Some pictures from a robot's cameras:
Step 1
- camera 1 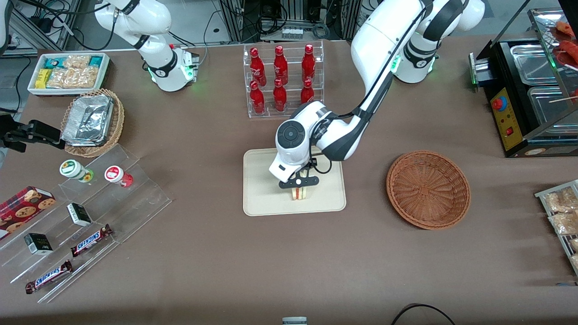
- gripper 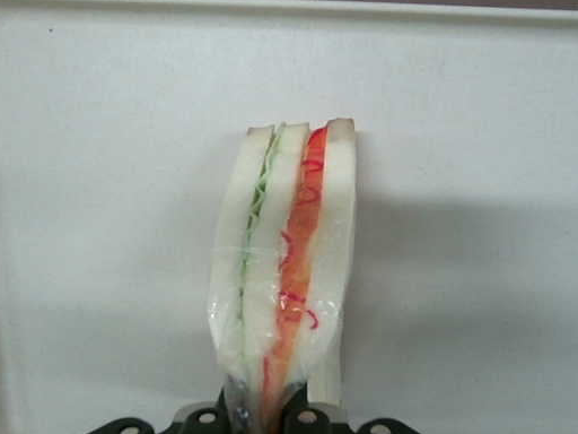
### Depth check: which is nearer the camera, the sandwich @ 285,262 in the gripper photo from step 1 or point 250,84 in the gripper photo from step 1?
Looks like the sandwich @ 285,262 in the gripper photo from step 1.

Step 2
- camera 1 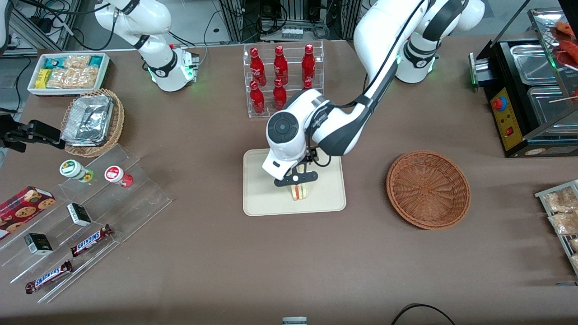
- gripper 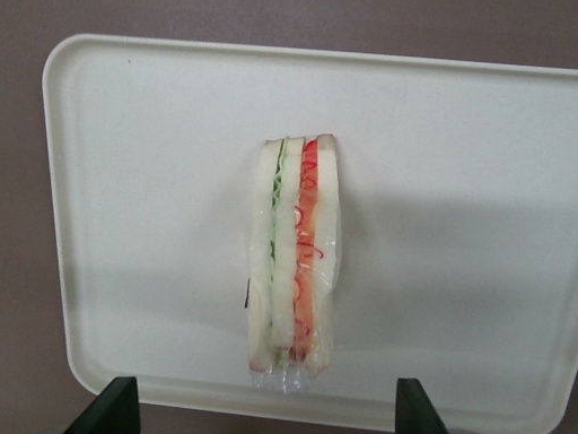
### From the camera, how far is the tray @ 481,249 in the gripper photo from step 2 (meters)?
Its depth is about 0.290 metres.

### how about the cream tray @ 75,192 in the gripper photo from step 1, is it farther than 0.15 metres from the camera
Yep.

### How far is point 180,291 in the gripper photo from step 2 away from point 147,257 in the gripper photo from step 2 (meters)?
Estimated: 0.035 metres.

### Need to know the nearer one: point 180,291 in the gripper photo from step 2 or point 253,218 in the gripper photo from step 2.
Point 253,218 in the gripper photo from step 2 is nearer the lens.

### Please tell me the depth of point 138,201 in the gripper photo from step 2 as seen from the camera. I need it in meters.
Roughly 0.311 metres.

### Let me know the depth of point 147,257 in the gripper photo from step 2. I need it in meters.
The camera is 0.320 metres from point 147,257 in the gripper photo from step 2.

